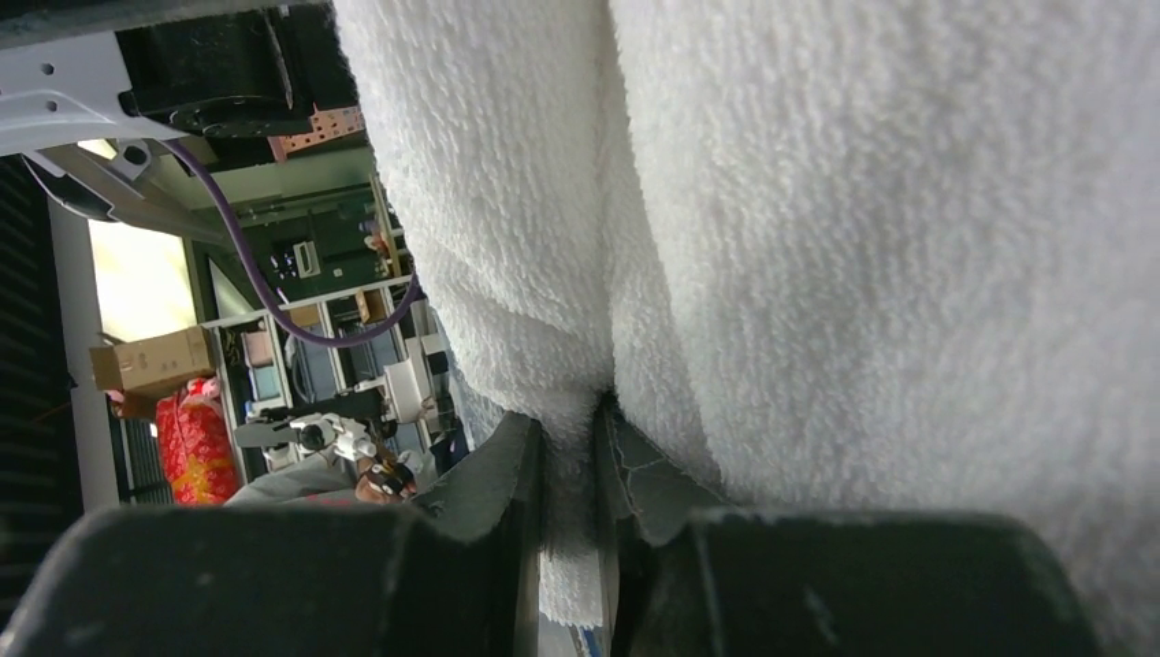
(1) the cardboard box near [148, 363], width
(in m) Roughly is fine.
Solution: 0.30
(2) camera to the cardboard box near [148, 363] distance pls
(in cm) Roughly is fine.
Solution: 294
